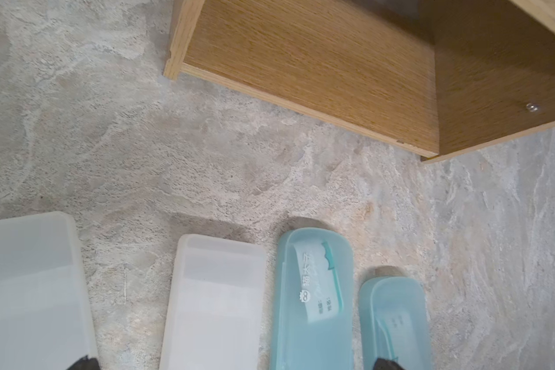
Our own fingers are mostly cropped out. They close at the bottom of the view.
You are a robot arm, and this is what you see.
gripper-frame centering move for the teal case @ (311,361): right by 61mm and down by 131mm
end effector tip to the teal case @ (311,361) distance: 175mm
